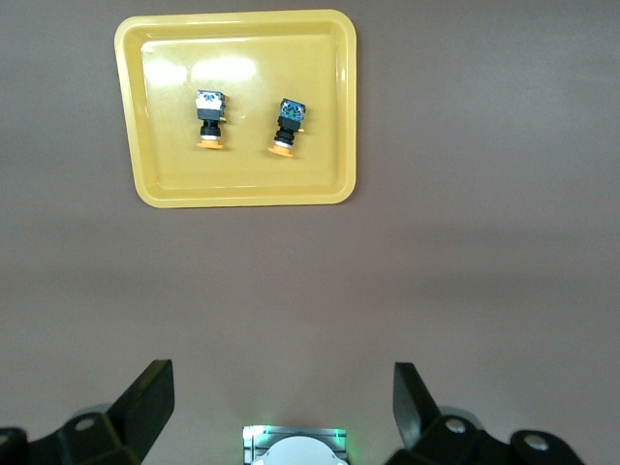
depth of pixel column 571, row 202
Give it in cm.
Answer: 58.5 cm
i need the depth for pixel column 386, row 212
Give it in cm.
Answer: 59.6 cm
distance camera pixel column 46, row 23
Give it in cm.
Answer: 53.6 cm
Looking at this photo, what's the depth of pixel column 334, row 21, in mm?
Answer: 508 mm
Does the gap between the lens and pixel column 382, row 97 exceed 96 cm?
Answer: no
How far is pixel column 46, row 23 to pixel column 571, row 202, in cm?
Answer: 83.2 cm
